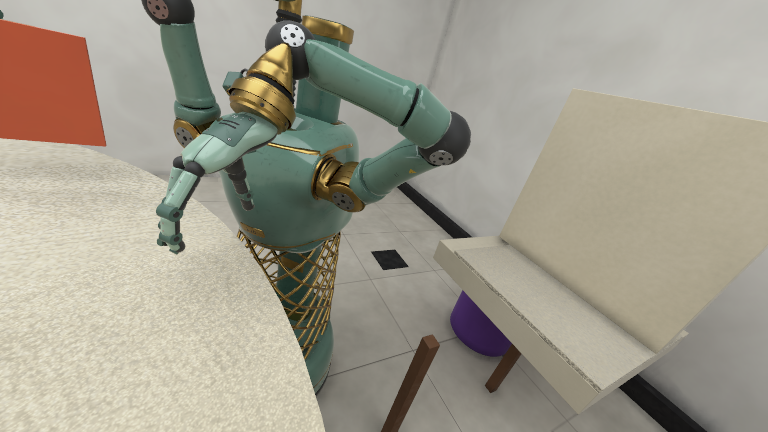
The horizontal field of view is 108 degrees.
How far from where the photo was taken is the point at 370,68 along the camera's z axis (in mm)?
315

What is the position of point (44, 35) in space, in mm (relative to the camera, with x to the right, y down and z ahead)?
(-394, -209, 328)

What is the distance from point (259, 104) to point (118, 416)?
26.2 cm

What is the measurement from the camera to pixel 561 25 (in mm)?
1565

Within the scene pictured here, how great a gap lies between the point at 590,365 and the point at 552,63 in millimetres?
1631

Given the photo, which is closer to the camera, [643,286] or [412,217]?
[643,286]

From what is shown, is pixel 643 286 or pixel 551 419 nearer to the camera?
pixel 643 286

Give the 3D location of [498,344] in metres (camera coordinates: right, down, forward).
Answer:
(0.498, 0.559, 1.229)

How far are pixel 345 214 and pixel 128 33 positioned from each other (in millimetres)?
1851

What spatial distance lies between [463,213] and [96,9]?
8.184 ft

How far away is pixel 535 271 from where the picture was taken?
3.080 feet

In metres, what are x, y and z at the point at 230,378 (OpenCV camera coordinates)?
(-0.125, 0.132, 0.230)

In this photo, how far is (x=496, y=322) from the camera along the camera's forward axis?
0.795 m

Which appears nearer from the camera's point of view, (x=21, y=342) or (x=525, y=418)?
(x=21, y=342)

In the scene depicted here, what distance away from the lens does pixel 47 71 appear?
0.342 m

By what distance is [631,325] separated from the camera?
2.479 feet

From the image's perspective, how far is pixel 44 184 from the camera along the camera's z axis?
0.389 metres

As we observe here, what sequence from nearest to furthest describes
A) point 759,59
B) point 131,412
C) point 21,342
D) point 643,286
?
1. point 131,412
2. point 21,342
3. point 643,286
4. point 759,59

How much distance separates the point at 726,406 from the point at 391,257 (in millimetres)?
1504

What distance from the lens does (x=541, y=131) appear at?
5.481 feet

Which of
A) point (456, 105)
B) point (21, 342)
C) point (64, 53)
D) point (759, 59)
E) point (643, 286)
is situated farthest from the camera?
point (456, 105)

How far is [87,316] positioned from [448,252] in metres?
0.860

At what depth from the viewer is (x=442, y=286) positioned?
5.378 feet
